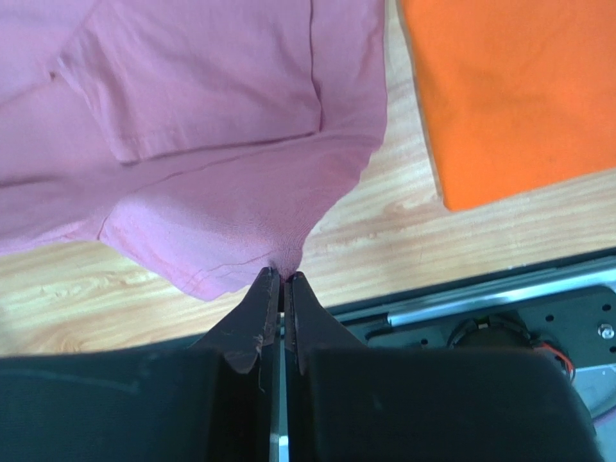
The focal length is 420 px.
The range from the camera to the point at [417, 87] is 30 centimeters.
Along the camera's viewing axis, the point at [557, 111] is 28 centimeters out.
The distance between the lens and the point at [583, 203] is 32 centimeters.
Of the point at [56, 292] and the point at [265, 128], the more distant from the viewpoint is the point at [56, 292].
